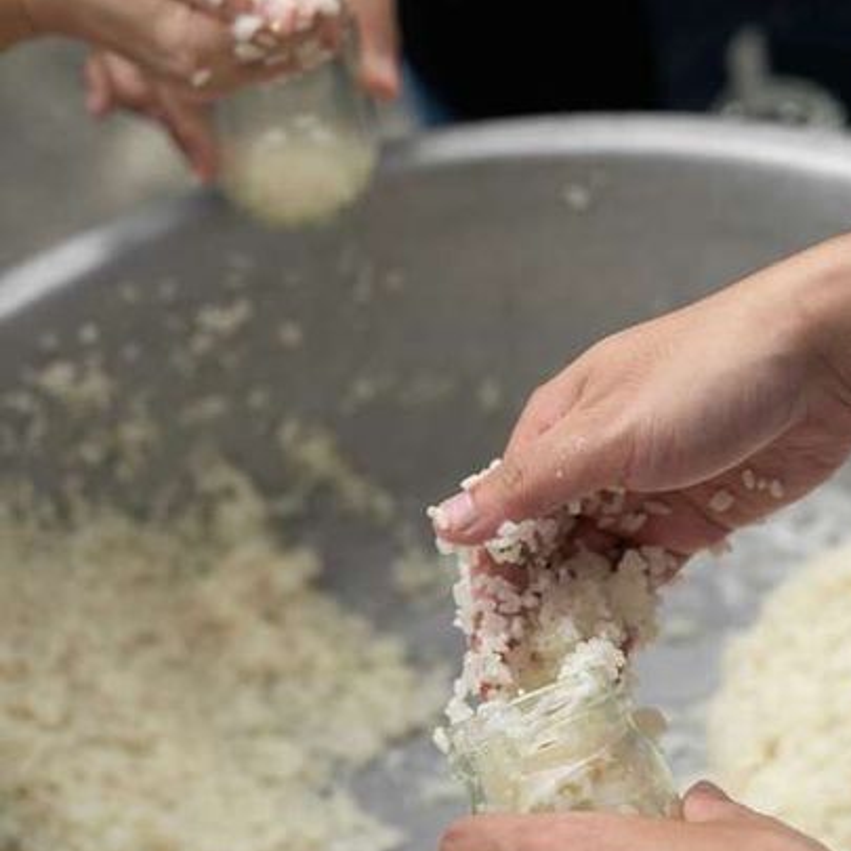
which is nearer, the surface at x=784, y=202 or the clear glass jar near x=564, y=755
The clear glass jar near x=564, y=755

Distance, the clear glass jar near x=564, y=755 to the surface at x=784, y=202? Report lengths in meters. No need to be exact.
0.5 metres

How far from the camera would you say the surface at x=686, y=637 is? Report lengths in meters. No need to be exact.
1.4 metres

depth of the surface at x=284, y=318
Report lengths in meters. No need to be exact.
1.5 metres

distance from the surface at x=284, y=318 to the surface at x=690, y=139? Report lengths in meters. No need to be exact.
0.2 metres

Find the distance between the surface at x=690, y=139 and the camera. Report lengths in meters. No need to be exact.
1.5 metres

